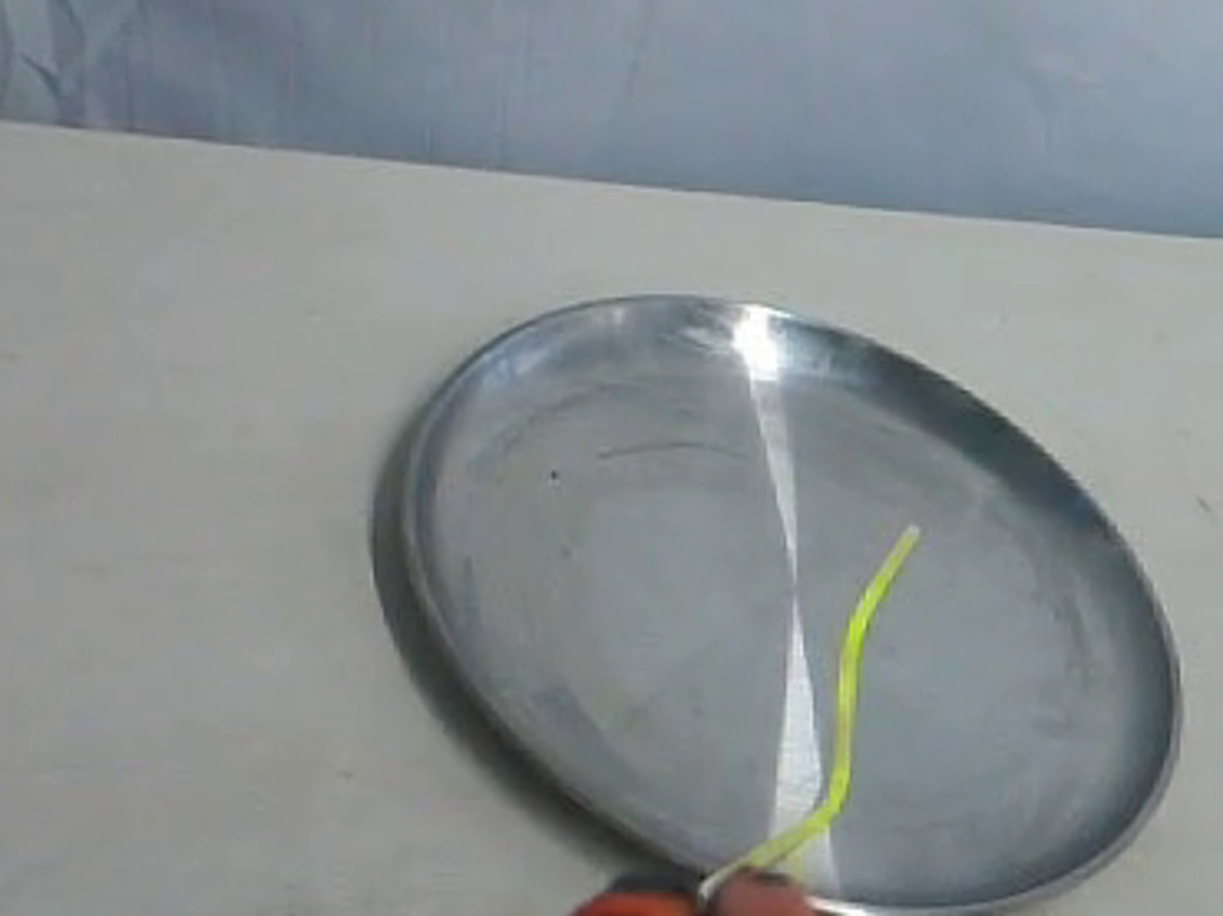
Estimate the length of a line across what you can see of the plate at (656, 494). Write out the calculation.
Physical size ≈ 25.2 cm
Edges: (434, 397), (1143, 822)
Apparent size = √((1143 - 434)² + (822 - 397)²) = 827 px
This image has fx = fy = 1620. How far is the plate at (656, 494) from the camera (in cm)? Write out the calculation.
Depth = focal length × physical size / apparent size = 1620 × 25.2 / 827 = 49.4 cm
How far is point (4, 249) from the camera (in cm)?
51.6
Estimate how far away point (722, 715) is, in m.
0.474
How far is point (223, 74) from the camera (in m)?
0.704
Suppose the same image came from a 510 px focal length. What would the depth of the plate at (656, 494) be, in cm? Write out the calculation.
Depth = focal length × physical size / apparent size = 510 × 25.2 / 827 = 15.5 cm
